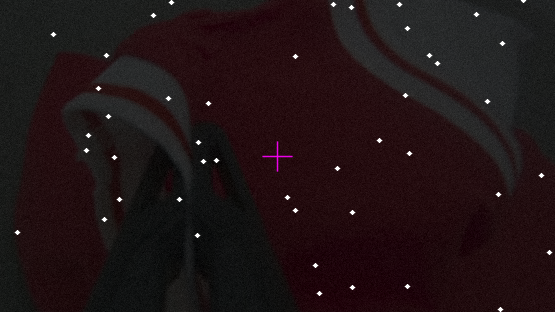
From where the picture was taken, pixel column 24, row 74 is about 9 in away.
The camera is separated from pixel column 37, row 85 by 9 in.
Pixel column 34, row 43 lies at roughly 10 in from the camera.
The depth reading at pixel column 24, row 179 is 7 in.
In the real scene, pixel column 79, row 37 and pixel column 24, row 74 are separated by 2 in, point to point.
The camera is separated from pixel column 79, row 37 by 10 in.
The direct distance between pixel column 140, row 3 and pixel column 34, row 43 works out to 4 in.
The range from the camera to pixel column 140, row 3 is 12 in.
